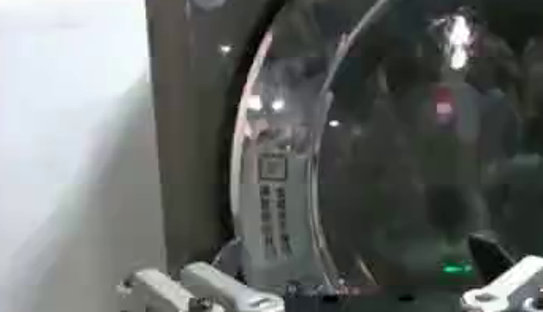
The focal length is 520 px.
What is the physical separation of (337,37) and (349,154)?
0.111 m

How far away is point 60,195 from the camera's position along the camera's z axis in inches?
47.98

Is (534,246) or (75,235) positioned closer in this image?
(534,246)

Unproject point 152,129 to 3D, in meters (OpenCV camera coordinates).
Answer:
(-0.263, -0.063, 1.222)

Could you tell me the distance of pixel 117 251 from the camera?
121.7 cm

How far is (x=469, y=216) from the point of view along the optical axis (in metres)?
0.497

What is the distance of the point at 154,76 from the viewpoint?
50.5 cm

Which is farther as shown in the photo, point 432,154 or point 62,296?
point 62,296

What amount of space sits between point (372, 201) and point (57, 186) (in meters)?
0.914

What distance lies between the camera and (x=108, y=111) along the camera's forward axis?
4.004ft

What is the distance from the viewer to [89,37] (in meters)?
1.222

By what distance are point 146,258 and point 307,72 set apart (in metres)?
0.870

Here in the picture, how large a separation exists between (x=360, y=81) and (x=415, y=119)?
67 millimetres

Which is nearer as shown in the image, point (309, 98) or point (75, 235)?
point (309, 98)

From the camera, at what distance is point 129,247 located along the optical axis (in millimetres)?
1217

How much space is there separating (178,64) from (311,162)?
0.497 ft

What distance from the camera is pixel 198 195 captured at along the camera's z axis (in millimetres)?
492

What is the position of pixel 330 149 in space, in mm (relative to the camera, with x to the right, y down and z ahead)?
(55, -6, 481)

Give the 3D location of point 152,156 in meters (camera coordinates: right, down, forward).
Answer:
(-0.262, -0.002, 1.220)

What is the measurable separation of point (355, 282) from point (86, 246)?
87.6cm

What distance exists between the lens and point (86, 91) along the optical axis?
122.1 cm
